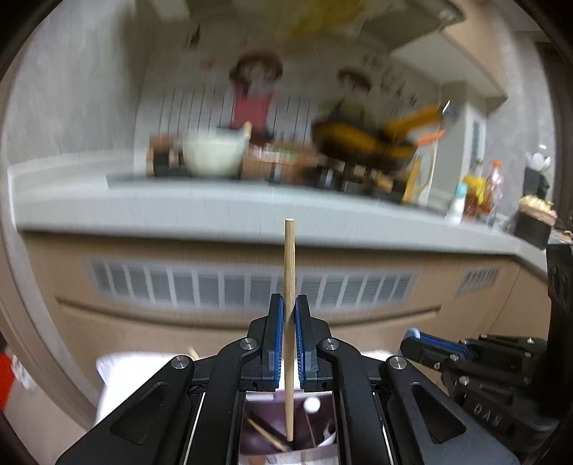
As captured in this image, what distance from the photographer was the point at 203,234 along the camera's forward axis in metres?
0.242

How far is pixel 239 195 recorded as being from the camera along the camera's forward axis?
235mm

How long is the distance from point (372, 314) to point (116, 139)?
34.94 inches

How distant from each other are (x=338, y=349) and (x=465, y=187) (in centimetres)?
89.0

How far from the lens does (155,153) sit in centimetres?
38.0

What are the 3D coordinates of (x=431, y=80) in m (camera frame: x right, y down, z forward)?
(0.757, -0.850, 0.726)

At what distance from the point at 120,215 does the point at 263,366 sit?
250 millimetres

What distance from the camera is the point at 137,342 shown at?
0.313 meters

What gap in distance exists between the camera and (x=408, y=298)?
15.30 inches

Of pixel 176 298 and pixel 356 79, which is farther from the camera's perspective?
pixel 356 79

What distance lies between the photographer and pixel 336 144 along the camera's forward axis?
469 mm

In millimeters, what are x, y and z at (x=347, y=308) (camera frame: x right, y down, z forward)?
(105, 114, 359)

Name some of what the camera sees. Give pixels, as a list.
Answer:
- long round wooden chopstick [289, 272]
- dark purple plastic utensil bin [257, 440]

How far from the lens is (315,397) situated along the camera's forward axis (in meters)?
0.227

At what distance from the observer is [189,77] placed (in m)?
0.592

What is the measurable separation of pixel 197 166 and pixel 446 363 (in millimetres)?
372

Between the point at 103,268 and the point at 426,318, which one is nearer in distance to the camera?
the point at 103,268

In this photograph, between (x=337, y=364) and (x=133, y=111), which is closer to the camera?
(x=337, y=364)
